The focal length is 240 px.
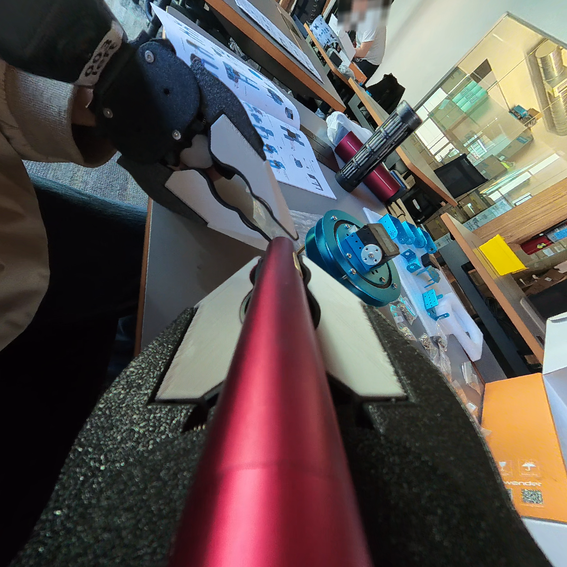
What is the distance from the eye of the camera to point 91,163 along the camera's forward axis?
0.230 metres

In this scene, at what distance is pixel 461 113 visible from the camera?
13.057 feet

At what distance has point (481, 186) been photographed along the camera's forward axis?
368.6cm

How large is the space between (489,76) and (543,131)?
1310mm

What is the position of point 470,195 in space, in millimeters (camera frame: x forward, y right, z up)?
(3739, 2940, 1385)

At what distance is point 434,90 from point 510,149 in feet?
6.058

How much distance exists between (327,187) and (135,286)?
416 millimetres

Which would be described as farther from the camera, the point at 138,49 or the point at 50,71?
the point at 138,49

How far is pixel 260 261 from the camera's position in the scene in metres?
0.121

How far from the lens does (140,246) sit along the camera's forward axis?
420mm

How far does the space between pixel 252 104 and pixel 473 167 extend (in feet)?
8.912

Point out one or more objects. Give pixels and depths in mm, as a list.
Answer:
- black ribbed cylinder [377, 147]: 485 mm
- long red metal screwdriver barrel [270, 429]: 40 mm
- open instruction booklet [276, 122]: 487 mm

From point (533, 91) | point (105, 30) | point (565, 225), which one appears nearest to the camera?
point (105, 30)

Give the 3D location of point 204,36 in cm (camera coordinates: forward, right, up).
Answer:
(48.0, -16.0, 49.8)

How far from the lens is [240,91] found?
0.460m

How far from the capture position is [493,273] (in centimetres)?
118.3

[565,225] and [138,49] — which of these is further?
[565,225]

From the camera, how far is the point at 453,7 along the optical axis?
4200 mm
